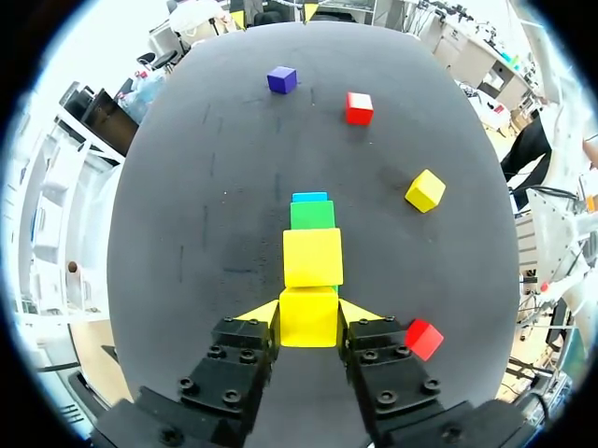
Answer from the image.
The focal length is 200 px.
Prompt: What's the depth of the bright yellow cube near (308, 318) in this frame, in millimetres? Answer in JSON.
Response: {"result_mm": 100}

Prompt: how far away is the bright yellow cube near (308, 318) from point (255, 239)
(in millimetres) Answer in JSON.
Response: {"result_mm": 116}

Prompt: distance point (447, 325) and point (303, 77)
(in millimetres) Answer in JSON.
Response: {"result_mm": 405}

Prompt: Is point (255, 239) nearer the camera than point (303, 77), or is it the reverse? Answer in JSON.
Response: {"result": "point (255, 239)"}

Prompt: How far does the camera sit from point (210, 165), in millimetres? Answer in JSON.
Response: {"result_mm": 215}

Prompt: Tell me if point (447, 325) is beyond 93 mm from the camera. Answer in JSON.
Response: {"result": true}

